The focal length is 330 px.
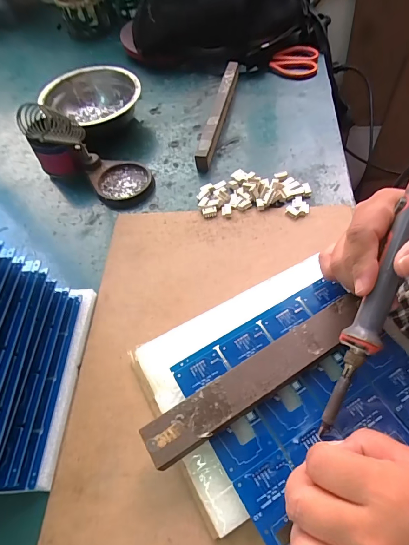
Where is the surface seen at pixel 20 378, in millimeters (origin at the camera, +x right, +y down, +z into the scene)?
(-137, 84, 272)

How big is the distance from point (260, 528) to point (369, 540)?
0.078 m

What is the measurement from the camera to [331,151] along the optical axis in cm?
42.1

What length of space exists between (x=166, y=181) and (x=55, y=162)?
12.8 cm

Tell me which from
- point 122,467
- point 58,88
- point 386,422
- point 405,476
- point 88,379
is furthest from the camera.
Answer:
point 58,88

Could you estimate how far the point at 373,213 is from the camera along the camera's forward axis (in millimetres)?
209

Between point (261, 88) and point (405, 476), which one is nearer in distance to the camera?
point (405, 476)

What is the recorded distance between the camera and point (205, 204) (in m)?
0.395

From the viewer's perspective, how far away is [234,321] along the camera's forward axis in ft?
0.919

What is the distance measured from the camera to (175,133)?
0.482m

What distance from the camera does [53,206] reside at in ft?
1.431

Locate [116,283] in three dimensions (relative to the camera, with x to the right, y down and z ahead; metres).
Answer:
(-0.082, 0.014, 0.351)

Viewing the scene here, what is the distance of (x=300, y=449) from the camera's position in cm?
21.0

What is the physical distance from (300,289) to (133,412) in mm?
175

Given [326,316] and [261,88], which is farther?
[261,88]

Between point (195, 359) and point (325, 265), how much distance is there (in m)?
0.131

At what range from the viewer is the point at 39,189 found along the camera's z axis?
45.3cm

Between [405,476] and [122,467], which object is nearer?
[405,476]

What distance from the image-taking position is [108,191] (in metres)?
0.431

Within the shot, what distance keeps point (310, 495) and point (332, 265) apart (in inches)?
6.29

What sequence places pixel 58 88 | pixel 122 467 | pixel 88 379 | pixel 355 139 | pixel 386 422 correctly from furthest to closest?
pixel 355 139, pixel 58 88, pixel 88 379, pixel 122 467, pixel 386 422

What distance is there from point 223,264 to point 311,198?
0.442 feet

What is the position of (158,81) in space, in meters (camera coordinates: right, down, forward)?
(-0.059, -0.281, 0.554)
